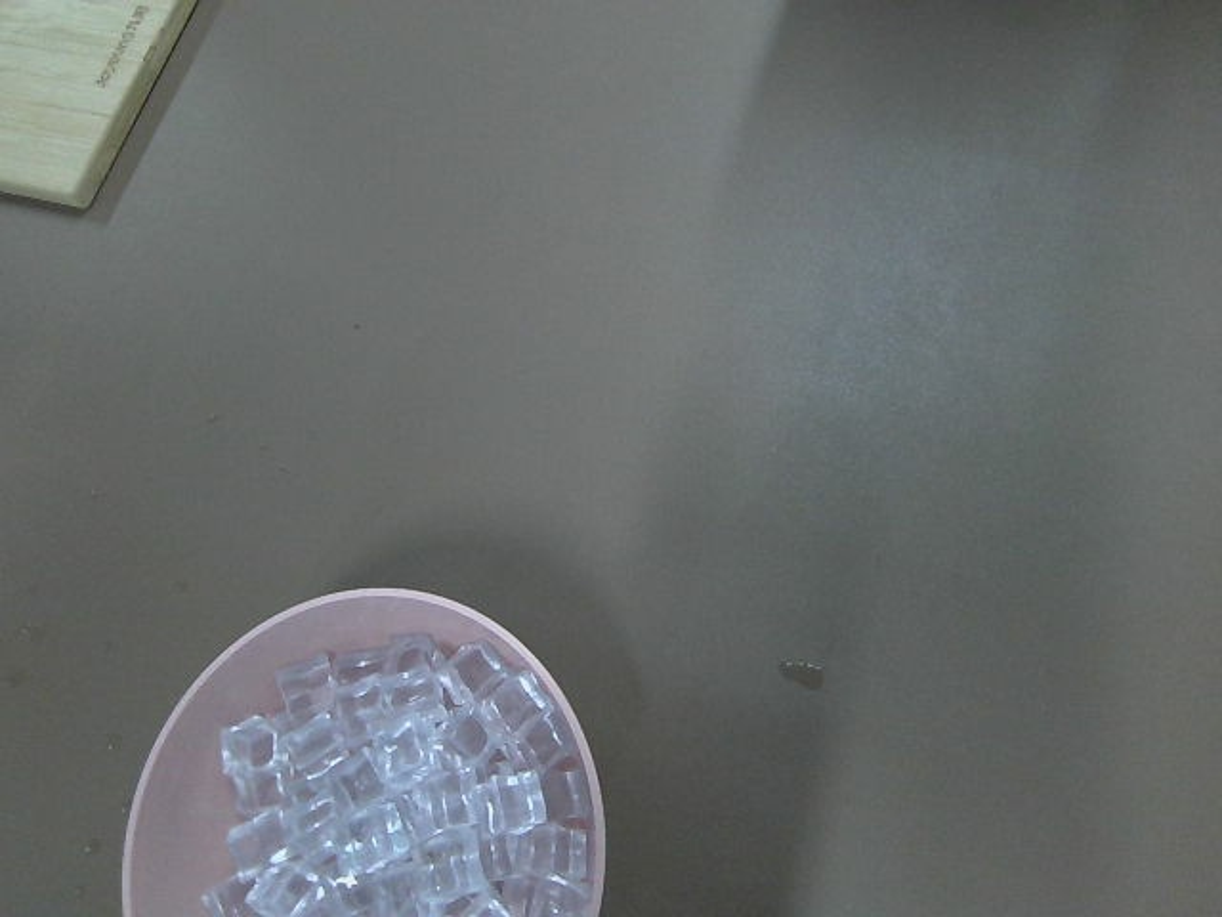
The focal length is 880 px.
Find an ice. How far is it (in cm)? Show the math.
Location: (308, 686)
Edges: (281, 696), (332, 681)
Apparent size = sqrt((332 - 281)^2 + (696 - 681)^2) = 53 px
Actual size: about 2.4 cm
Depth = focal length * actual size / apparent size = 880 * 2.4 / 53 = 39.8 cm
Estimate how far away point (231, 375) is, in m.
0.539
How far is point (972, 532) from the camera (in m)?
0.434
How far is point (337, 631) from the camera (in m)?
0.406
